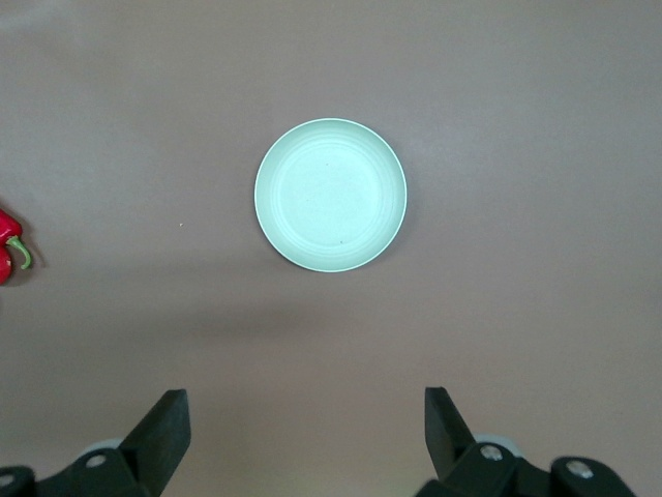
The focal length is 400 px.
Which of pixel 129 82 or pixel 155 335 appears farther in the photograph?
pixel 155 335

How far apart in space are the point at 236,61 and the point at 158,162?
0.191 m

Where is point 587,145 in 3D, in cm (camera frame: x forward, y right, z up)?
(59.4, 38.0, 15.7)

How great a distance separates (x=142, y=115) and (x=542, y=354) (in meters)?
0.728

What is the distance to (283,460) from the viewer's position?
2.191 ft

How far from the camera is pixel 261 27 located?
583 mm

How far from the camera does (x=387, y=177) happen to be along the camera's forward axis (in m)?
0.600

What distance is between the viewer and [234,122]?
601mm

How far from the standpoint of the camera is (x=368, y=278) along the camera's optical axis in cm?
62.7

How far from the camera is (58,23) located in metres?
0.588

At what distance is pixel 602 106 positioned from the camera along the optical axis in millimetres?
587

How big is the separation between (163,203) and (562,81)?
24.64 inches

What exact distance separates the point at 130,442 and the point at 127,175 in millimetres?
588

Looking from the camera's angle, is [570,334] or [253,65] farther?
[570,334]

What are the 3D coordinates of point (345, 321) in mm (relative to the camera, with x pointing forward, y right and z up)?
(636, 20, -113)

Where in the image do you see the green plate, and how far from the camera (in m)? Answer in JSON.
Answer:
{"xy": [331, 195], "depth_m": 0.607}

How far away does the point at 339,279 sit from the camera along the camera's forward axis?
2.060 ft
